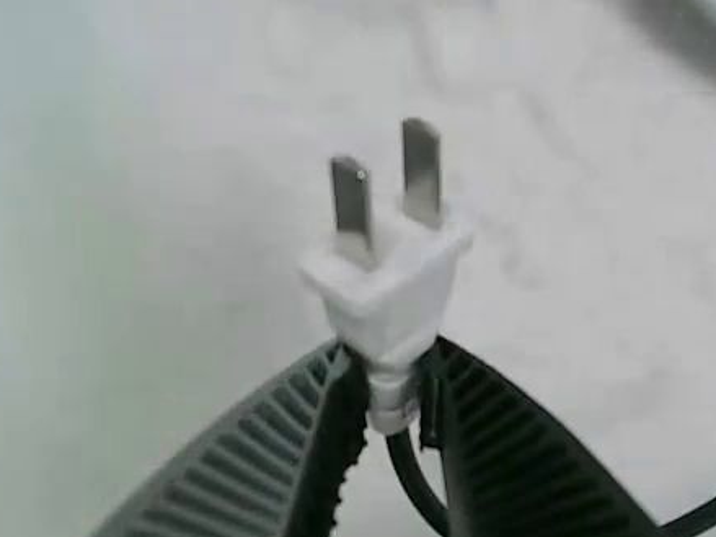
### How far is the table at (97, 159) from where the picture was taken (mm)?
Approx. 236 millimetres.

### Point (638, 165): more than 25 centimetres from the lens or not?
No.

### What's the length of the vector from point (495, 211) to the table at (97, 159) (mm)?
Approx. 125 millimetres.

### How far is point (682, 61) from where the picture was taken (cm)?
Approx. 18 centimetres.

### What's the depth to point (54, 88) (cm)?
Approx. 23 centimetres.

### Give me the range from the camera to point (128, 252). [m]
Approx. 0.25 metres.

